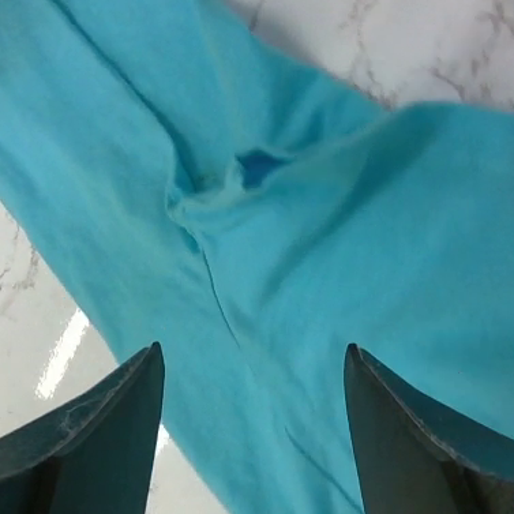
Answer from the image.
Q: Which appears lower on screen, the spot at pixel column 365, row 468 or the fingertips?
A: the spot at pixel column 365, row 468
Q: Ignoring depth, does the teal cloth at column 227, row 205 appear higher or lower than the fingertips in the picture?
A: higher
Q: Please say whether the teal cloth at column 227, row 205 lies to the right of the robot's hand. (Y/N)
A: N
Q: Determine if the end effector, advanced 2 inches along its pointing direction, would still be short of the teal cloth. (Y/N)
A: Y
